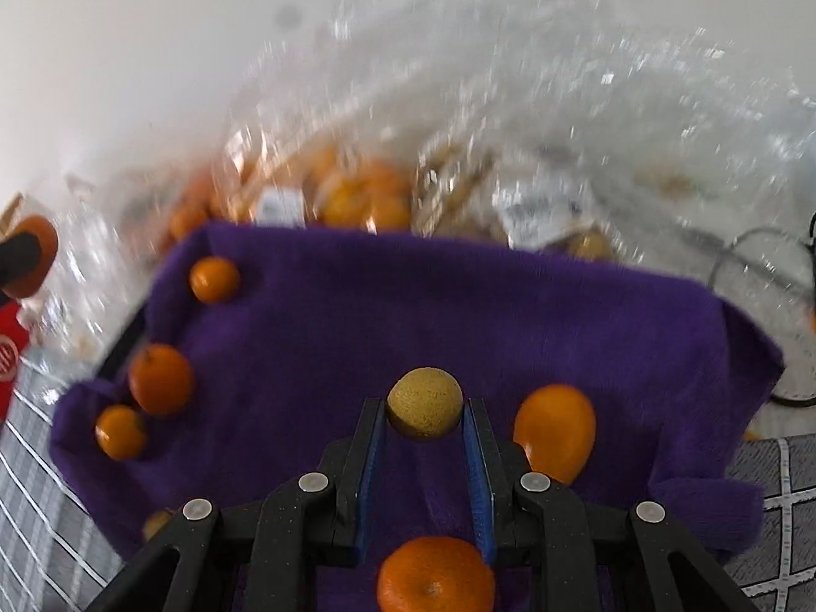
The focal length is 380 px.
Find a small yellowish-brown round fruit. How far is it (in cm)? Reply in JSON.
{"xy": [424, 402], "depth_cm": 11.1}
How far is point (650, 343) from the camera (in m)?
0.149
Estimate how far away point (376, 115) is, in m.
0.243
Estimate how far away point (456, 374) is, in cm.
17.4
